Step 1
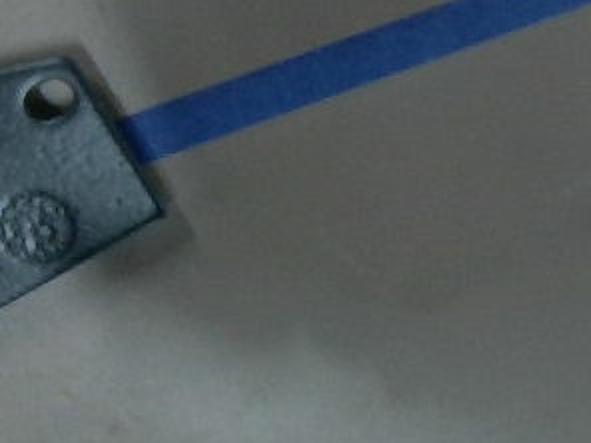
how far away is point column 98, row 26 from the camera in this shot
179mm
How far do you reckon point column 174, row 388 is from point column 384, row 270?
49mm
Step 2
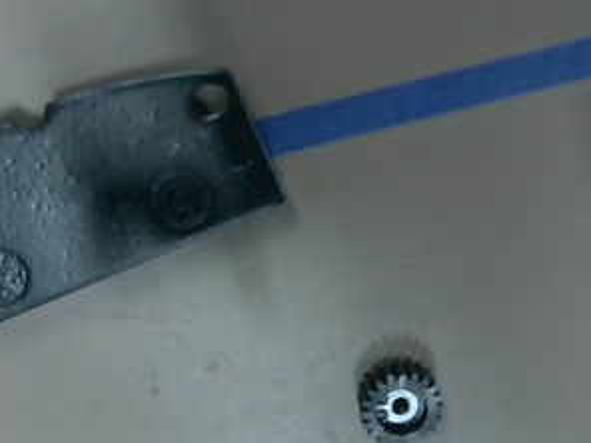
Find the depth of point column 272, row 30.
227mm
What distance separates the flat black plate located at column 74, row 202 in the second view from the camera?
225mm
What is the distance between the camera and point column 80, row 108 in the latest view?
220mm
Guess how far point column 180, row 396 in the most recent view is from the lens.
253mm
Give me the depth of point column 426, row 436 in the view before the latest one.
201mm
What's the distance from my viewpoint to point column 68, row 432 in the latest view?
254mm
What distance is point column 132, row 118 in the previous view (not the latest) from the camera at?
183mm
